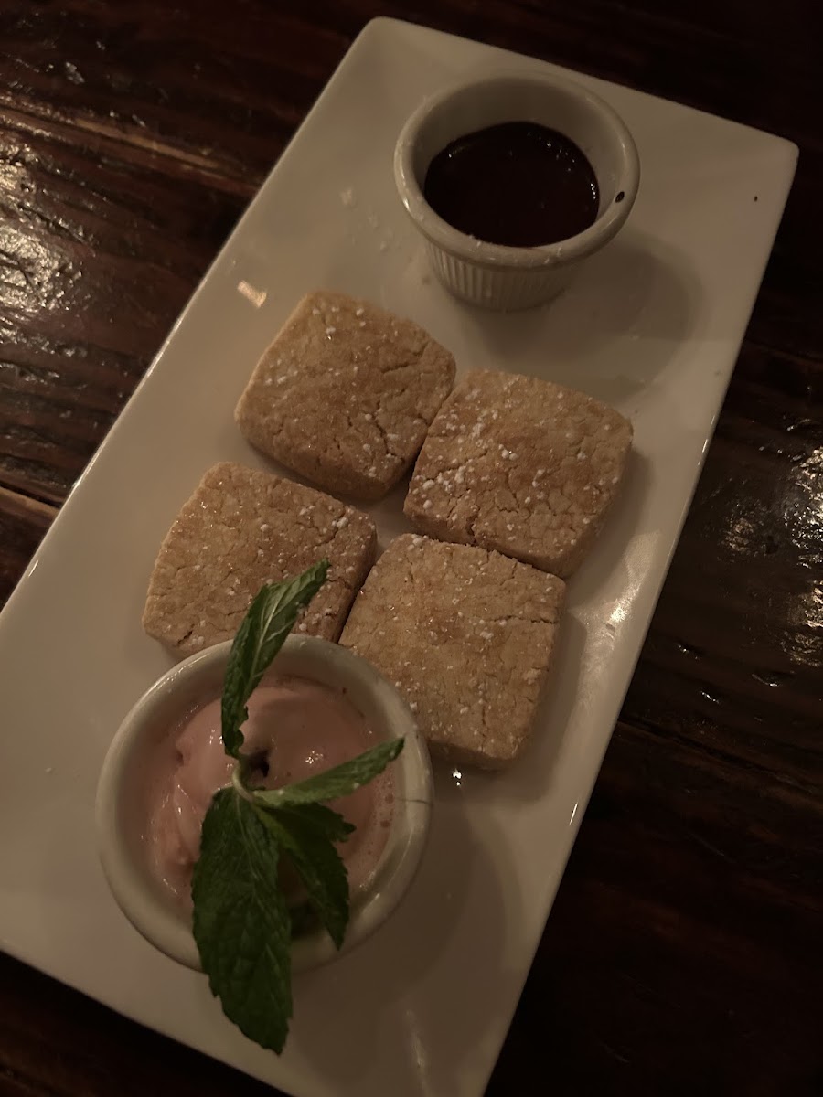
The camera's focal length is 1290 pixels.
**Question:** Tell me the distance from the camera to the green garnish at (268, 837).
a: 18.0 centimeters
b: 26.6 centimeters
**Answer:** b

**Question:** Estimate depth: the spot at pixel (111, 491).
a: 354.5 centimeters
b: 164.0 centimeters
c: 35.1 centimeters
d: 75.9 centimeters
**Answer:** c

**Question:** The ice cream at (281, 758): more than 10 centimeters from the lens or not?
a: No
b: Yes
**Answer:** b

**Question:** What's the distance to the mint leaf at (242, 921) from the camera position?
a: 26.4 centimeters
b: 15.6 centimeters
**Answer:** a

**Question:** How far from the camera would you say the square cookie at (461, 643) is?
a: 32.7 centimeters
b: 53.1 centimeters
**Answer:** a

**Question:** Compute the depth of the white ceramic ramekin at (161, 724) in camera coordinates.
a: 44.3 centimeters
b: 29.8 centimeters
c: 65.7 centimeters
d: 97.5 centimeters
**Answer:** b

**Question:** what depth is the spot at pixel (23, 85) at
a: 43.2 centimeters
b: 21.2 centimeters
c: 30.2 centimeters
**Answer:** a

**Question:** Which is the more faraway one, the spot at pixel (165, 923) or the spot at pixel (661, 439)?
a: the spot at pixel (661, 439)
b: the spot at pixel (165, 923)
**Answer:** a

